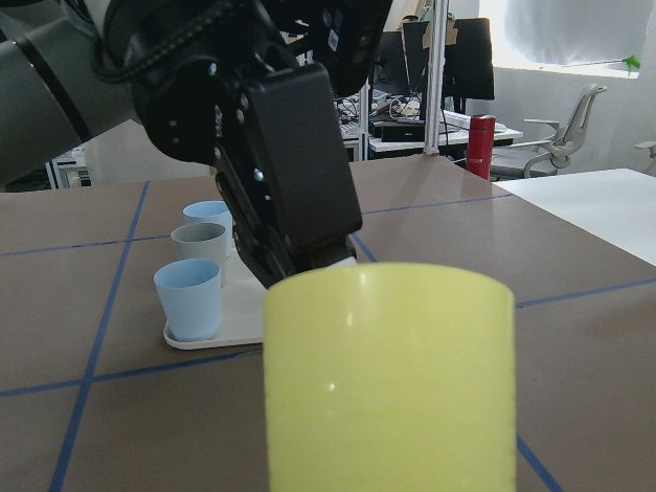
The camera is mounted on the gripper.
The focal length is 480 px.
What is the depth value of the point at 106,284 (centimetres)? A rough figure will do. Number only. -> 74
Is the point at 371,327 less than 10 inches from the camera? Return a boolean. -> True
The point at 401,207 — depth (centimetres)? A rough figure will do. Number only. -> 101
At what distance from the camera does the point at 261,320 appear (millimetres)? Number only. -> 629
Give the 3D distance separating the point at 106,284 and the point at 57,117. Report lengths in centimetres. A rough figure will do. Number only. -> 53
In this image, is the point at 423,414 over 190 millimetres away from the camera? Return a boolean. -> False
